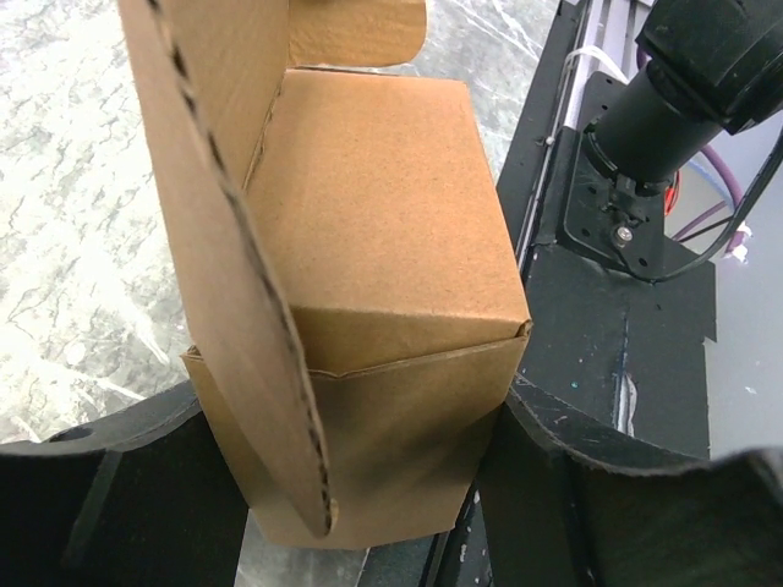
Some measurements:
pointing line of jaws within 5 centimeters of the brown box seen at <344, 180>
No.
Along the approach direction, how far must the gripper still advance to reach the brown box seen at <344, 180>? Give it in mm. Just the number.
6
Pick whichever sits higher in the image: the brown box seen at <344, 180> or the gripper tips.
The brown box seen at <344, 180>.
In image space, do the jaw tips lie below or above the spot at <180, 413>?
Above.
